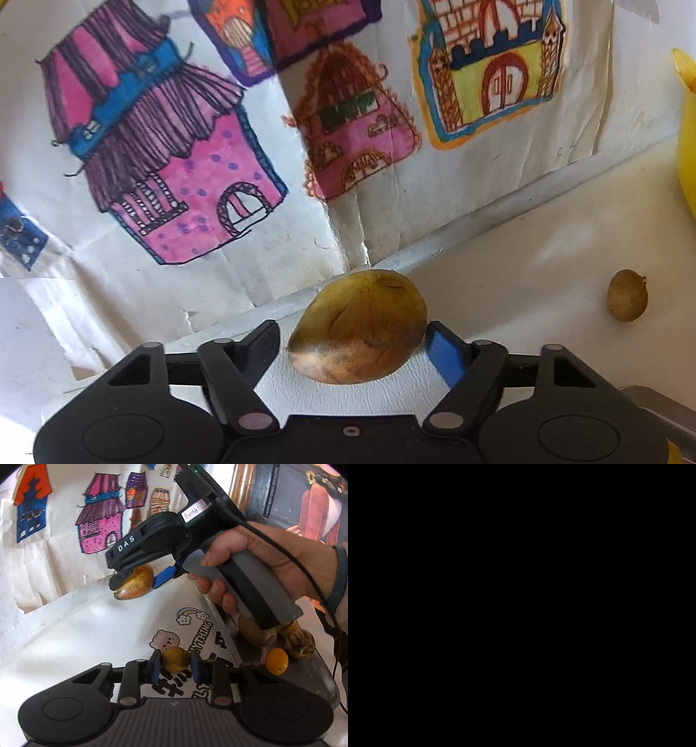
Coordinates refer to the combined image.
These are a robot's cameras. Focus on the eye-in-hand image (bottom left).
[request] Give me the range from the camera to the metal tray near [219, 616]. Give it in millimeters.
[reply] I'd estimate 230 millimeters.
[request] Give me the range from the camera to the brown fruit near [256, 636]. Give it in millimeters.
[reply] I'd estimate 190 millimeters.
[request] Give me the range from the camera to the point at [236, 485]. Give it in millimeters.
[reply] I'd estimate 388 millimeters.
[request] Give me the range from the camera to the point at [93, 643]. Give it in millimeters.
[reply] I'd estimate 166 millimeters.
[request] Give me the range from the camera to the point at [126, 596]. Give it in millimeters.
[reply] I'd estimate 230 millimeters.
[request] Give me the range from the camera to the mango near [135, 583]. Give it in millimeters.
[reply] I'd estimate 226 millimeters.
